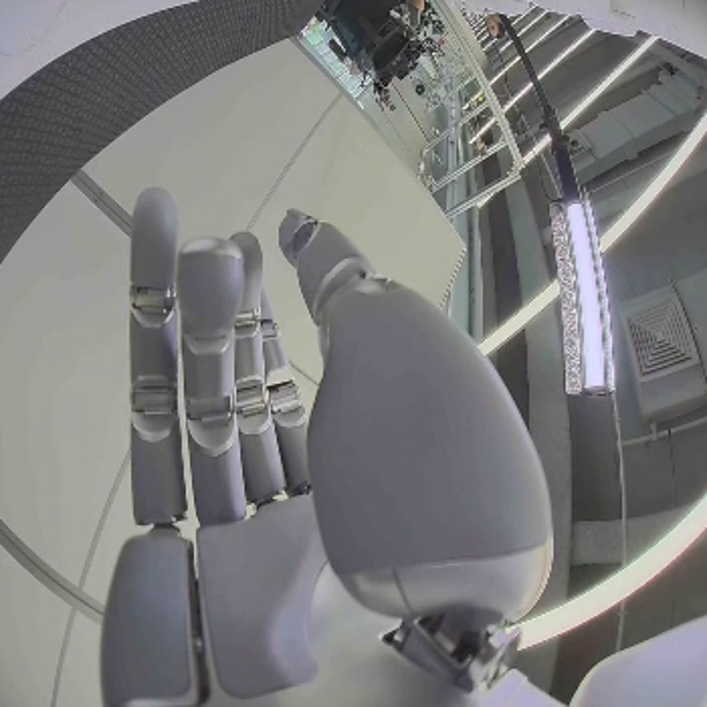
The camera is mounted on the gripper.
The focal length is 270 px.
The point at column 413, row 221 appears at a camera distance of 126.6 centimeters.
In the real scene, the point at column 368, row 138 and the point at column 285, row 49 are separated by 52.0 centimeters, point to point.
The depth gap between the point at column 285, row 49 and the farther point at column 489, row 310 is 138.1 centimeters.
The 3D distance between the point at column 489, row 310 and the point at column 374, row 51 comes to 188.9 centimeters.
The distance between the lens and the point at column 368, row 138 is 111.2 centimeters.
